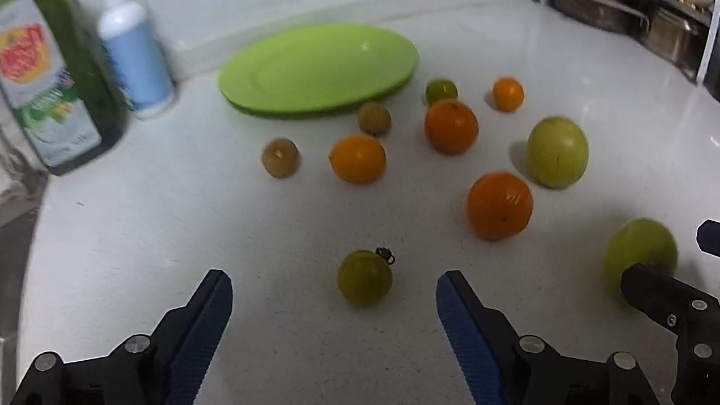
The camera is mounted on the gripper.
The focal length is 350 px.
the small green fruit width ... 1.1 in
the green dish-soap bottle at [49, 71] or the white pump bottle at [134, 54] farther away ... The white pump bottle
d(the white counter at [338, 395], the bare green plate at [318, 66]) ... 13.2 in
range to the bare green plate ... 15.0 in
